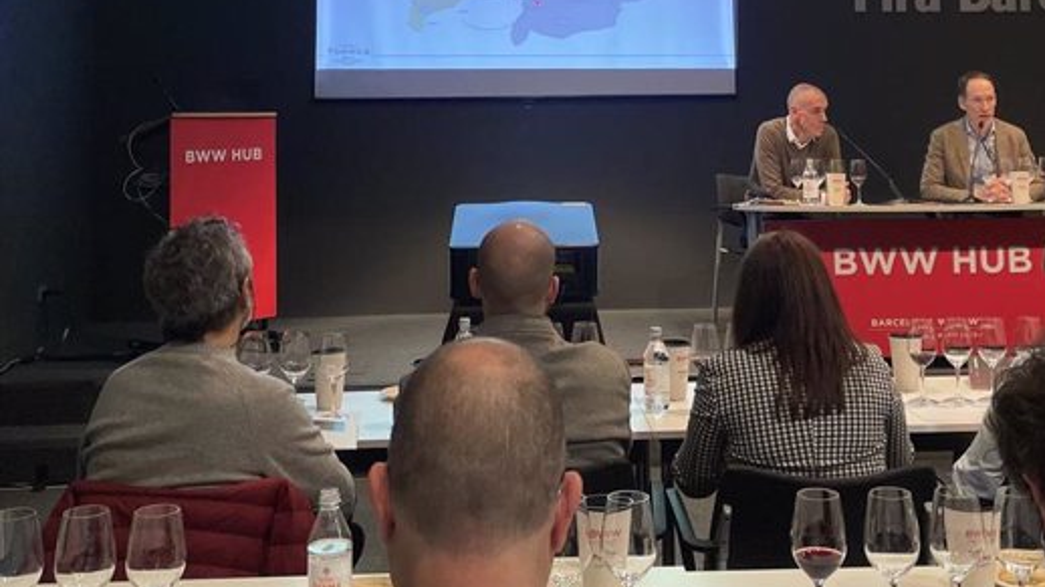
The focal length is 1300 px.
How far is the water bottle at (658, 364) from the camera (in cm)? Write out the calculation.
Edges: (657, 326), (657, 414)
Actual size ≈ 24.1 cm
Size in the image = 414 − 326 = 88 px
Distance from the camera = focal length × actual size ÷ size in the image = 1300 × 24.1 ÷ 88 = 356.0 cm
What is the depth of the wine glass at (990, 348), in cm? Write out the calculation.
Edges: (987, 317), (991, 389)
Actual size ≈ 19.9 cm
Size in the image = √((991 − 987)² + (389 − 317)²) = 72 px
Distance from the camera = focal length × actual size ÷ size in the image = 1300 × 19.9 ÷ 72 = 359.3 cm
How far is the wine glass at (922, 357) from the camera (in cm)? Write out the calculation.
Edges: (923, 320), (922, 393)
Actual size ≈ 20.5 cm
Size in the image = √((923 − 922)² + (393 − 320)²) = 73 px
Distance from the camera = focal length × actual size ÷ size in the image = 1300 × 20.5 ÷ 73 = 365.1 cm
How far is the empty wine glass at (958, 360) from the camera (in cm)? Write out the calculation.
Edges: (950, 318), (960, 393)
Actual size ≈ 21.2 cm
Size in the image = √((960 − 950)² + (393 − 318)²) = 76 px
Distance from the camera = focal length × actual size ÷ size in the image = 1300 × 21.2 ÷ 76 = 362.6 cm
